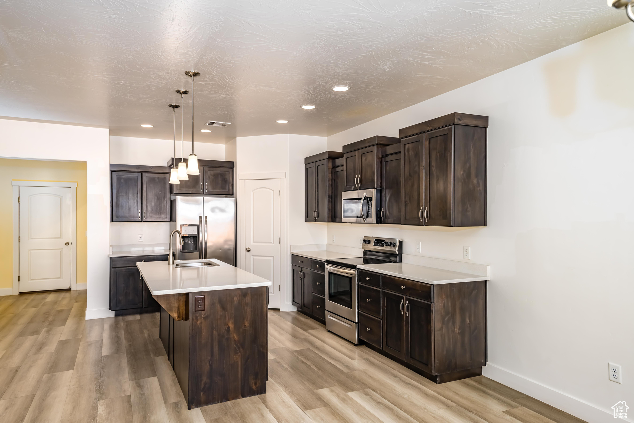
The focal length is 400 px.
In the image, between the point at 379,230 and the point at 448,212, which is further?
the point at 379,230

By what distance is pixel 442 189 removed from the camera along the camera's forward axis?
11.1 feet

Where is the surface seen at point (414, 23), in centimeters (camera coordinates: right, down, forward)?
(60, -115, 247)

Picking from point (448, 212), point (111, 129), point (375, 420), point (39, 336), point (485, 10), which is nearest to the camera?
point (485, 10)

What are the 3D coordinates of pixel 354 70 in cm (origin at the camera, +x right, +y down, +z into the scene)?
(30, -115, 328)

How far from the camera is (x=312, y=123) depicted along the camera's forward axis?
5238 mm

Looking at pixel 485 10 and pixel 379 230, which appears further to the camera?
pixel 379 230

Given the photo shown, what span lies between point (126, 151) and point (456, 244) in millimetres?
4964

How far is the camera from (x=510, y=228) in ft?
10.6

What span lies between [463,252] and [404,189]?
2.60 feet

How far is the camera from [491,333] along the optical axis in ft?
11.2

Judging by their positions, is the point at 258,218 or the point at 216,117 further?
the point at 258,218

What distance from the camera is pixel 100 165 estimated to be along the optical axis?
5535 millimetres

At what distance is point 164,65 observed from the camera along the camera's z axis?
123 inches

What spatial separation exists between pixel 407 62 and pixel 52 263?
721cm

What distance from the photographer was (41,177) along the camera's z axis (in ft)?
23.5

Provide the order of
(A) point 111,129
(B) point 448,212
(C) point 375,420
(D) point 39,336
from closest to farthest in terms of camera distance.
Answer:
(C) point 375,420, (B) point 448,212, (D) point 39,336, (A) point 111,129

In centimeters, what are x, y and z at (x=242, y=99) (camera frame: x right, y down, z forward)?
(-76, -114, 409)

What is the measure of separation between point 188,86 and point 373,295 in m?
2.66

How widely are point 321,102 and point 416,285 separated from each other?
2123 millimetres

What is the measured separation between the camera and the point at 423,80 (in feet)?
11.5

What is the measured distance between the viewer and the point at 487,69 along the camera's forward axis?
10.6 ft

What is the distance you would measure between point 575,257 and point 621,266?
29cm
